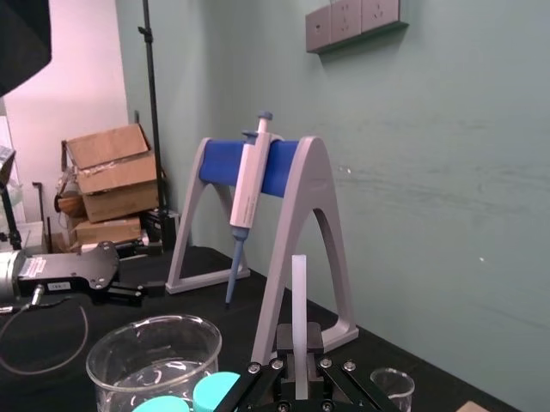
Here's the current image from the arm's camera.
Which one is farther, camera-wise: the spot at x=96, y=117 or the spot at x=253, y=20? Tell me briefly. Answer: The spot at x=96, y=117, by depth.
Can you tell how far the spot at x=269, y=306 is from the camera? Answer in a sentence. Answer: Its depth is about 38.0 cm.
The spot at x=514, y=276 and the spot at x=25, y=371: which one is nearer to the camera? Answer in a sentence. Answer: The spot at x=25, y=371 is nearer.
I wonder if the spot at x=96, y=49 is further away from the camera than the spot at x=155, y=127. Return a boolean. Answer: True
